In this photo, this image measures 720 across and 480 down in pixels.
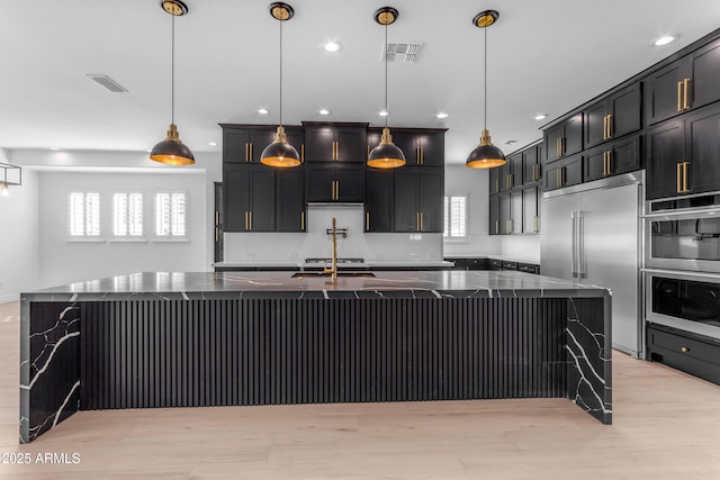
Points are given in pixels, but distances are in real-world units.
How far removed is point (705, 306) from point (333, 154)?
4.17m

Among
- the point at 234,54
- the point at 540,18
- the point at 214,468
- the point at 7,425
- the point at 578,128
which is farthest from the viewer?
the point at 578,128

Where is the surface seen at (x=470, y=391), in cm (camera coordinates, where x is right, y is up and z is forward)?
(79, -108, 265)

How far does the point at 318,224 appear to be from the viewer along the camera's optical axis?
5559 mm

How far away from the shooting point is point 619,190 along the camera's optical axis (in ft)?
12.4

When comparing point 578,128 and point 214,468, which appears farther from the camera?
point 578,128

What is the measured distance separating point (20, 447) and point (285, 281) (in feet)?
5.50

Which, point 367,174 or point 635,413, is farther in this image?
point 367,174

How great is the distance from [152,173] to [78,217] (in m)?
1.64

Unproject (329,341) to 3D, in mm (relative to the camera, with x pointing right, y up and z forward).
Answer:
(-216, -706, 2604)

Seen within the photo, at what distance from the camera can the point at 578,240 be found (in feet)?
14.2

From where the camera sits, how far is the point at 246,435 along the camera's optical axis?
2.18 meters

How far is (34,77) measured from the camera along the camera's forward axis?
12.0 feet

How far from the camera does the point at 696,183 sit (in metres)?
3.04

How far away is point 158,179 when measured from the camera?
7.16 meters

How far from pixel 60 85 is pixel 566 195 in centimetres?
580

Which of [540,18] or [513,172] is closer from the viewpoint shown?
[540,18]

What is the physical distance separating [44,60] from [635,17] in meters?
4.81

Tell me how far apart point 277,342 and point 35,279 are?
23.7ft

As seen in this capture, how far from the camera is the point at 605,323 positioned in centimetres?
230

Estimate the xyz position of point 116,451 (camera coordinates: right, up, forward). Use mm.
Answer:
(-1304, -1132, 1999)

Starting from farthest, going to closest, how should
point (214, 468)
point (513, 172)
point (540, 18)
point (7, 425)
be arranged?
point (513, 172) → point (540, 18) → point (7, 425) → point (214, 468)

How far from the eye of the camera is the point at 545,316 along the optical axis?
2.66m
